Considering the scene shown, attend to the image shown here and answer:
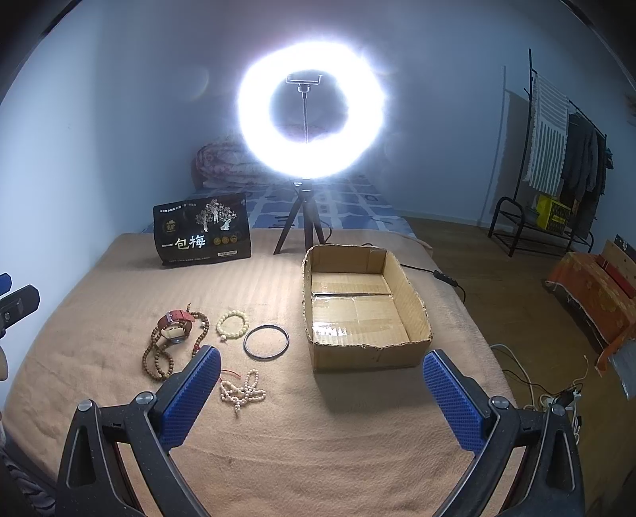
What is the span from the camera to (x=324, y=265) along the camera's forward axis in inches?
20.19

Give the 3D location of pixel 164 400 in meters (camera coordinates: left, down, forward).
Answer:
(0.054, 0.043, 0.064)

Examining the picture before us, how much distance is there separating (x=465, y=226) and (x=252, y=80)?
2038mm

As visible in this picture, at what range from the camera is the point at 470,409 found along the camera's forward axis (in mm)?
62

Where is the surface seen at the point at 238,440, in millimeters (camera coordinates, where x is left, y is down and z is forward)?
(96, 194, 230)

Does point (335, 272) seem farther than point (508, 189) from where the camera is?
No

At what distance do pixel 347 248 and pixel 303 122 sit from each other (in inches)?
10.96

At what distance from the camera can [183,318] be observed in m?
0.328

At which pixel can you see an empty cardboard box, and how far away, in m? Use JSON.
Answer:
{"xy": [360, 310], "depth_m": 0.426}

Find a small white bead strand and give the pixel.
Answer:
[243,391]

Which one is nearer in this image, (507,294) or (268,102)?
(268,102)

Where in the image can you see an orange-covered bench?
(592, 290)

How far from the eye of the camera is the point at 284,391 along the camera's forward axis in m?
0.294

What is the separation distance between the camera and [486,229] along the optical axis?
1.818 meters

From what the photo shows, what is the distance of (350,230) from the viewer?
2.376 ft

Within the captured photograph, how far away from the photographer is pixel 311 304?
1.393 ft

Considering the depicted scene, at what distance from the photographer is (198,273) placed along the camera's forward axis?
0.507m

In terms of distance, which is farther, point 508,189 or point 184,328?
point 508,189

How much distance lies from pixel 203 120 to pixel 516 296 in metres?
2.053

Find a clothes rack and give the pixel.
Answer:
(529, 119)

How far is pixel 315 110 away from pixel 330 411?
0.508 m
